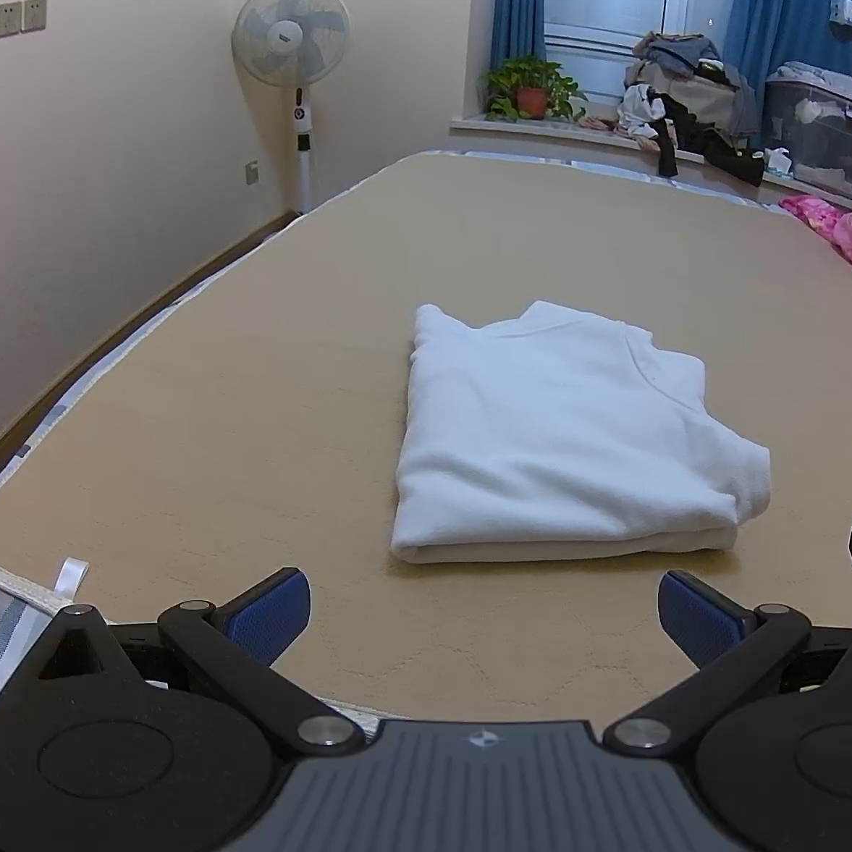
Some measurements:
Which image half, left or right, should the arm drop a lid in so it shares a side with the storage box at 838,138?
Right
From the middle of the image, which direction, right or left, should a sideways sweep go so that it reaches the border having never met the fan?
Right
